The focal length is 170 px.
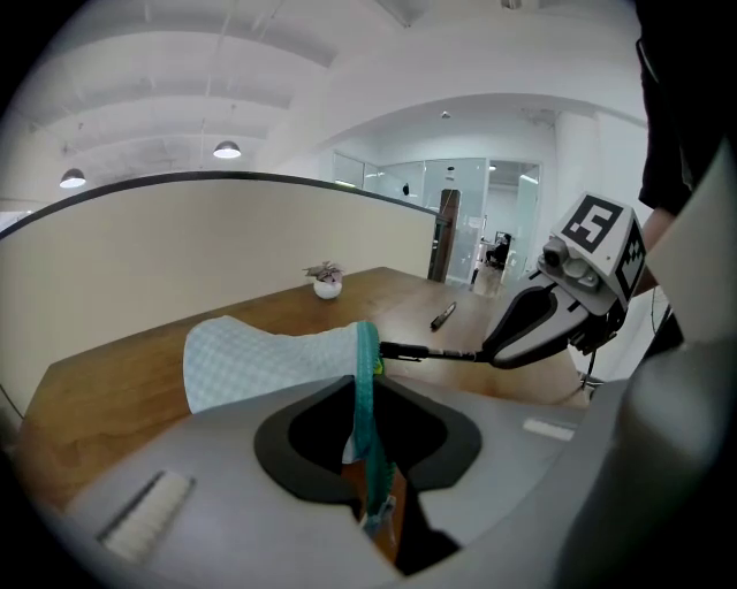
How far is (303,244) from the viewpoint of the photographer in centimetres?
41.3

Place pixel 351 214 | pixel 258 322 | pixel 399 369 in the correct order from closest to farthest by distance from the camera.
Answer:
pixel 399 369
pixel 258 322
pixel 351 214

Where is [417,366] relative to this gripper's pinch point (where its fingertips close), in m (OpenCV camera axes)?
(0.062, 0.045, 0.101)

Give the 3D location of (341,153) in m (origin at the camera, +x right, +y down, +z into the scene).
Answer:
(-0.471, -2.861, 3.022)

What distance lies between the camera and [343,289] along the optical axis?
0.440m

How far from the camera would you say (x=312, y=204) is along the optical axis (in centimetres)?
39.8

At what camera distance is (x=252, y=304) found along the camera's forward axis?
33.3cm

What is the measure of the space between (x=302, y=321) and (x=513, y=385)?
0.338 metres

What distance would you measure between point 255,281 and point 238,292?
43 millimetres

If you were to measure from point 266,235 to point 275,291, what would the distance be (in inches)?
5.27

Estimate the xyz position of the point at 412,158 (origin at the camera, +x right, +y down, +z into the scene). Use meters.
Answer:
(1.019, -2.798, 3.039)

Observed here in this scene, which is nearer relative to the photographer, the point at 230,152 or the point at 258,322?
the point at 258,322

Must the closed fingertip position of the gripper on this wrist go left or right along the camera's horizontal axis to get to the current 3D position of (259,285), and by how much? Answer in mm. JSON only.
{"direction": "left", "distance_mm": 244}

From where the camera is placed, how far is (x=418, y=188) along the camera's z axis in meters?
3.243

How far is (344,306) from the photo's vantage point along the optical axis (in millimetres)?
355

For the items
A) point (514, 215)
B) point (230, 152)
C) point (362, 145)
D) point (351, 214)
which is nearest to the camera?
point (351, 214)

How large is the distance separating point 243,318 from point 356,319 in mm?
213

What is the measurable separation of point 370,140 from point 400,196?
1532mm

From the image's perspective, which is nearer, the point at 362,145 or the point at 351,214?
the point at 351,214

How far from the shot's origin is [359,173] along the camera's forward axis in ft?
11.796

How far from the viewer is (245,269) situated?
1.067 feet

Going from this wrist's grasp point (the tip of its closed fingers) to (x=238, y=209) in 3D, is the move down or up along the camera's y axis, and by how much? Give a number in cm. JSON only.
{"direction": "up", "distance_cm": 21.4}

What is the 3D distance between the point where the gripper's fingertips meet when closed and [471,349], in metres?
0.213

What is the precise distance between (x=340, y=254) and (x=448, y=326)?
35.6 cm

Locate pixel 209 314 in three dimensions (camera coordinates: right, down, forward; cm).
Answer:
(-31.0, 4.7, 27.6)

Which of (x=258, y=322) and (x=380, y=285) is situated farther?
(x=380, y=285)

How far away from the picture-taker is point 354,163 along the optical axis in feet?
11.177
